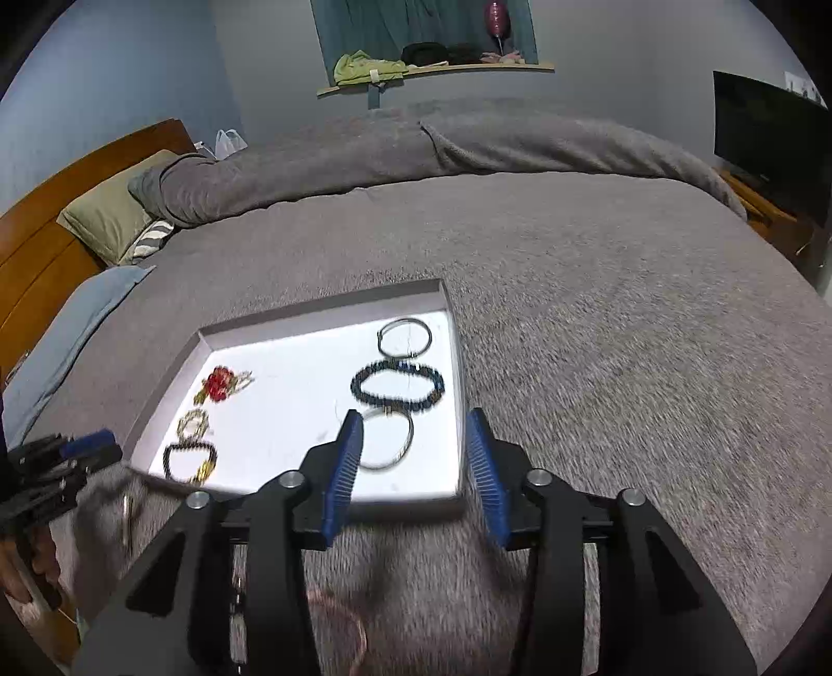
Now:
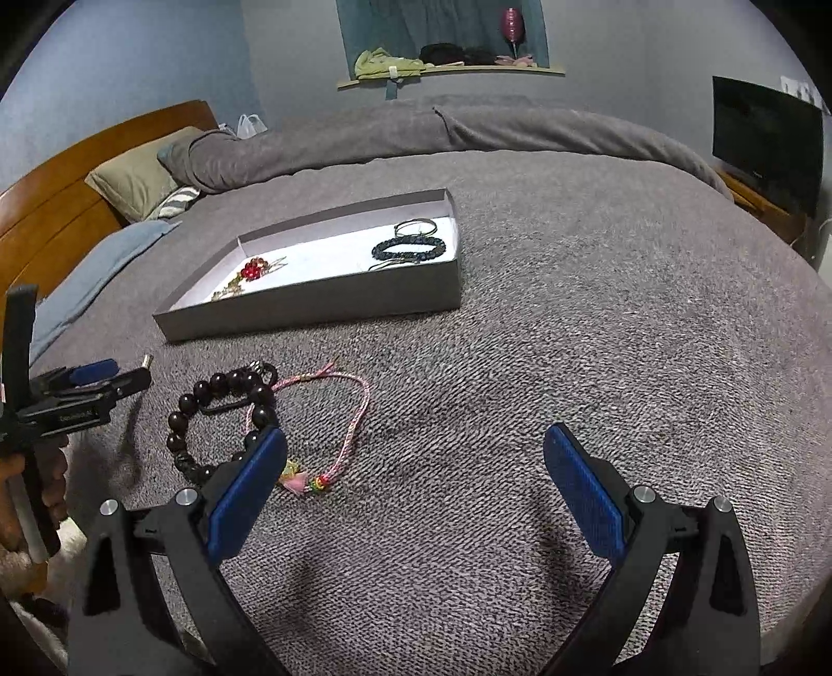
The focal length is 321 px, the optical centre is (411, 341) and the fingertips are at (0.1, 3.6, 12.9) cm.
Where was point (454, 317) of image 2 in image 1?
[456, 535]
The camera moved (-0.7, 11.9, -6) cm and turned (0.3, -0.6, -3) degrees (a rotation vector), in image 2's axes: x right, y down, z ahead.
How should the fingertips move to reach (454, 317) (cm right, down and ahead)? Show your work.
Match in image 1: (456, 535)
Lens distortion: too large to triangulate
Depth by eye ~ 20.5 cm
Right of the camera = (x - centre x) * depth / focal length = (454 - 411) * 20.5 / 321 = 2.7 cm
Down from the camera = (y - centre y) * depth / focal length = (317 - 341) * 20.5 / 321 = -1.5 cm
From the fingertips = (right, down, depth) - fingertips = (2.7, -1.5, 20.5) - (0.1, 3.6, 12.9) = (2.6, -5.1, 7.6) cm
Would the fingertips close on that exact spot? no
